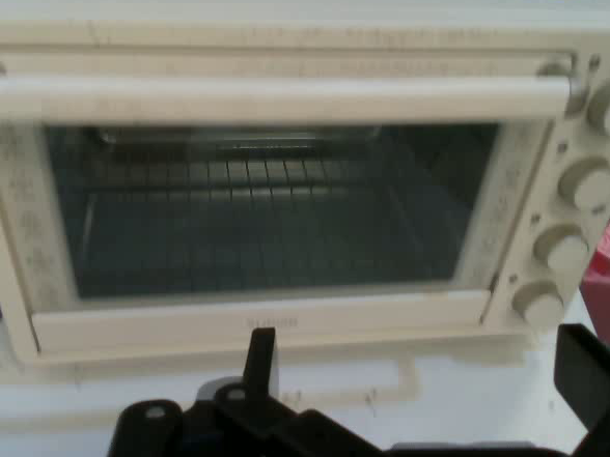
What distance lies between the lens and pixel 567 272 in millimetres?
540

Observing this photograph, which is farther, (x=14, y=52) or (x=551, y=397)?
(x=551, y=397)

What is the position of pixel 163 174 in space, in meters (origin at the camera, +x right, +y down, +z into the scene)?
(-0.109, -0.042, 0.482)

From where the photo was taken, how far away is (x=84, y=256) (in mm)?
494

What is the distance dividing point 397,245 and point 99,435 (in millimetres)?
300

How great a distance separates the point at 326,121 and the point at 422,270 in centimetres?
23.3

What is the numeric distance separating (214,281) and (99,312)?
9.6 cm

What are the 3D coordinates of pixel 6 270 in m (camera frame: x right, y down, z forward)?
(-0.221, 0.032, 0.468)

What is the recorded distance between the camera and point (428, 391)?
0.586 m

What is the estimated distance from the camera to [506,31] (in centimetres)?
40.3

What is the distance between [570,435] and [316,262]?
0.265m

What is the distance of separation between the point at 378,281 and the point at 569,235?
6.30 inches

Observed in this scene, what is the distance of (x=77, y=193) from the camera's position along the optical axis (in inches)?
18.17

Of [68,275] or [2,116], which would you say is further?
[68,275]

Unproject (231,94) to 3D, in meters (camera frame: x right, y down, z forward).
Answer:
(-0.041, -0.074, 0.349)

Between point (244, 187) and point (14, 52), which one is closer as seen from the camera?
point (14, 52)

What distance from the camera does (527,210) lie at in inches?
19.72

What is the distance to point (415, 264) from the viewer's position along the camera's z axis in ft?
1.817

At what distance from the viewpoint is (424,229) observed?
0.536 metres

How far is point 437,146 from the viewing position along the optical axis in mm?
486
